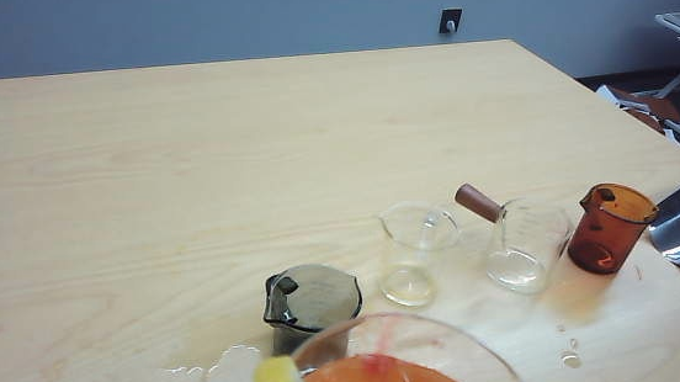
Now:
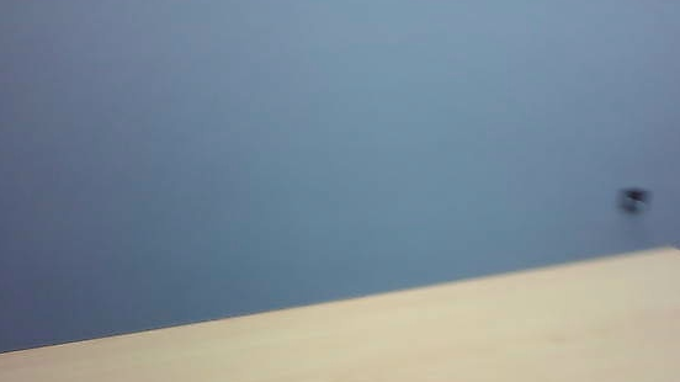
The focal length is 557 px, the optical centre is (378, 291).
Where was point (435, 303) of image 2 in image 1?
[246, 74]
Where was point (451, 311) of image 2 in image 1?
[267, 83]
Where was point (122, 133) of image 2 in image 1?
out of view
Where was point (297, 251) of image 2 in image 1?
[56, 41]
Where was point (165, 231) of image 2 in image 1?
out of view
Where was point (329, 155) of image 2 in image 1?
out of view
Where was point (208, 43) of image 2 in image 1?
out of view
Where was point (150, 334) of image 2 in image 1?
out of view
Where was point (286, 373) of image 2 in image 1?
[40, 150]
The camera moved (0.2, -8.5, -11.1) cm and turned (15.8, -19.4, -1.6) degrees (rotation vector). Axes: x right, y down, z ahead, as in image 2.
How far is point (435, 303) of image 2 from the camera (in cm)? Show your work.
In image 1: (246, 74)
Lens distortion: small
Corrected for the turn = (246, 74) rotated by (-15.8, 19.4, 1.6) degrees = (444, 240)
Shift in y = 240 - 303 = -63 px
Pixels from centre = 240 - 291 = -51 px
Depth = (focal length * move down - pixels from centre * move ahead) / shift = (557 * (-8.5) - (-51) * (-11.1)) / (-63) = (-4734.5 - 566.1) / (-63) = -5300.6 / (-63) = 84.1 cm
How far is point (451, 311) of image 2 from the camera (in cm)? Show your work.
In image 1: (267, 83)
Lens distortion: small
Corrected for the turn = (267, 83) rotated by (-15.8, 19.4, 1.6) degrees = (463, 247)
Shift in y = 247 - 311 = -64 px
Pixels from centre = 247 - 291 = -44 px
Depth = (focal length * move down - pixels from centre * move ahead) / shift = (557 * (-8.5) - (-44) * (-11.1)) / (-64) = (-4734.5 - 488.4) / (-64) = -5222.9 / (-64) = 81.6 cm
